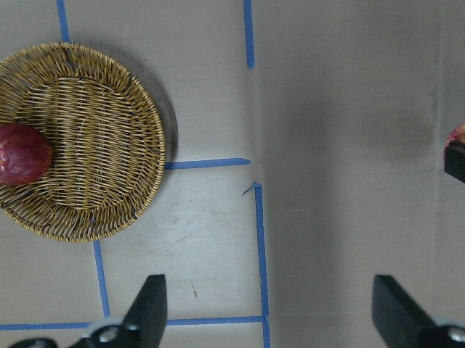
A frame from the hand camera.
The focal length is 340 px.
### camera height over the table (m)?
0.452 meters

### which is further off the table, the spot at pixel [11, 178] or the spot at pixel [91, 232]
the spot at pixel [11, 178]

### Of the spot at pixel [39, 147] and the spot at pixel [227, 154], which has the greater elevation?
the spot at pixel [39, 147]

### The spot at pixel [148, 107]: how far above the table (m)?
0.035 meters

